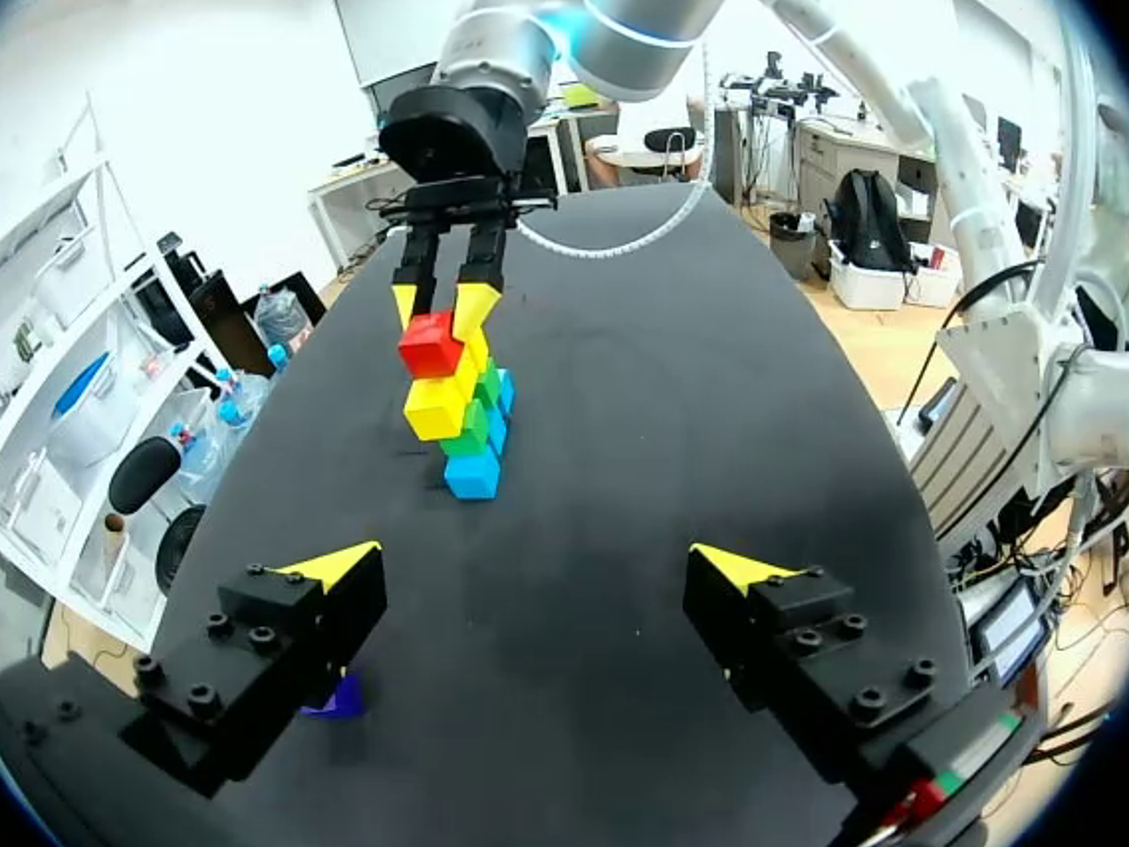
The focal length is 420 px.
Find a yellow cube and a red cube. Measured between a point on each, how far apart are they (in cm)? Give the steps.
Yellow cube: pixel (437, 403), depth ≈ 26.3 cm
Red cube: pixel (427, 348), depth ≈ 25.3 cm
Gap in the image plane ≈ 3.5 cm
Depth gap = 26.3 - 25.3 = 1.0 cm
Distance = √(gap in the image plane² + depth gap²) = √(3.5² + 1.0²) = 3.6 cm
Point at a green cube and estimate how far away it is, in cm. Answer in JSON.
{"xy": [471, 443], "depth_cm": 29.2}
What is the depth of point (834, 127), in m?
1.246
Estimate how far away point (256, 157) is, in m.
1.907
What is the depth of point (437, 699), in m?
0.203
